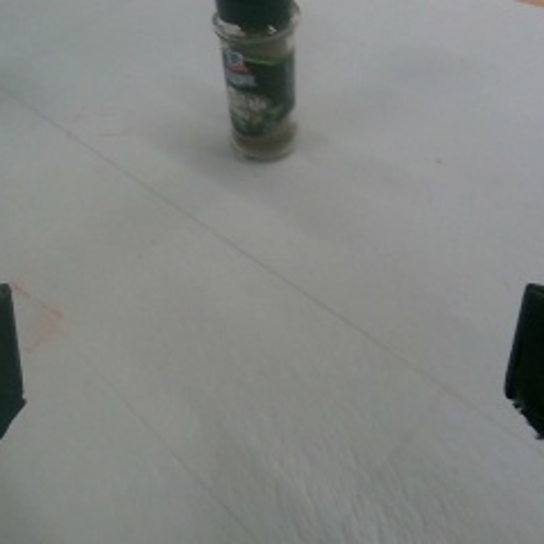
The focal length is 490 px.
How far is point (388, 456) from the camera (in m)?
0.18
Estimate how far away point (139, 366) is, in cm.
22.2
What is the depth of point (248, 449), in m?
0.19
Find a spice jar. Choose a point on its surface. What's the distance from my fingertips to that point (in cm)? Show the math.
Where the fingertips would meet: pixel (255, 309), depth ≈ 11.2 cm
Spice jar: pixel (255, 23), depth ≈ 22.5 cm
Ahead = object depth - fingertip depth = 22.5 - 11.2 = 11.3 cm
Right of the fingertips ≈ 0.9 cm
Down from the fingertips ≈ -12.3 cm
Distance = sqrt(ahead^2 + right^2 + down^2) = sqrt(11.3^2 + 0.9^2 + (-12.3)^2) = 16.7 cm
